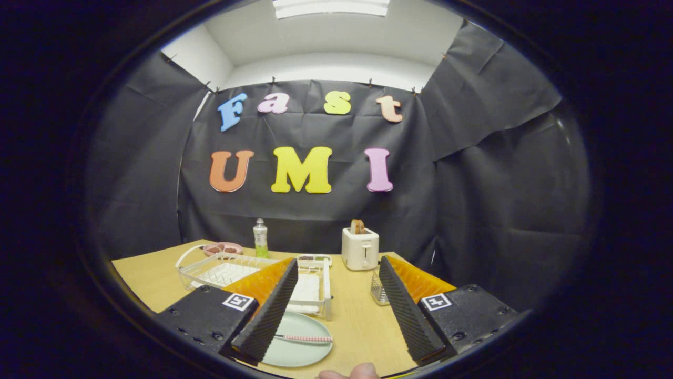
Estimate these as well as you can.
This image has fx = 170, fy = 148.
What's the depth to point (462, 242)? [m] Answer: 0.702
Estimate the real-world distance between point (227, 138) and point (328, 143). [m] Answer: 0.698
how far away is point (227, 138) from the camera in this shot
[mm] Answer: 880
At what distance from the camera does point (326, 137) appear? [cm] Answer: 100.3
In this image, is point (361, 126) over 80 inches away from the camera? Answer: no
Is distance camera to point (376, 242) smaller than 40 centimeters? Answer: no
